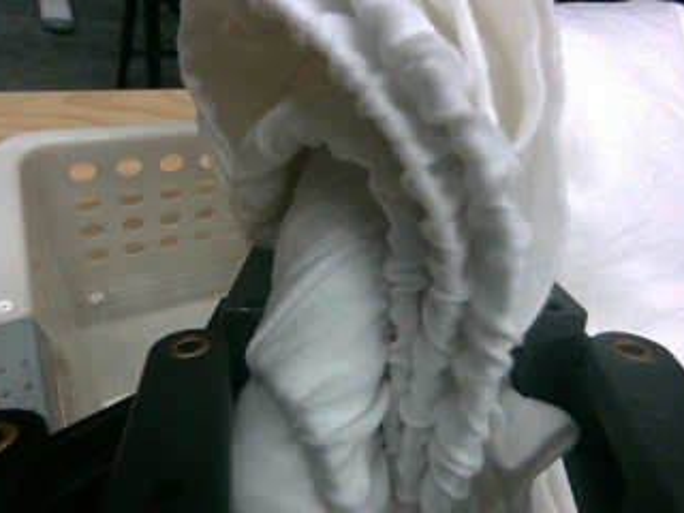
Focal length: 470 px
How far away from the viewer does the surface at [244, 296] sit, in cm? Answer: approximately 8.3 centimetres
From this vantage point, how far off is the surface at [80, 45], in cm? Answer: approximately 118.6 centimetres
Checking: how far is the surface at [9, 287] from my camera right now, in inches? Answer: approximately 4.7 inches
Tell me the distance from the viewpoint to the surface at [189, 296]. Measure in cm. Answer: approximately 21.8 centimetres
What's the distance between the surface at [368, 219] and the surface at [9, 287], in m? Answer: approximately 0.102 metres
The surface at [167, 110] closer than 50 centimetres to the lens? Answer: yes
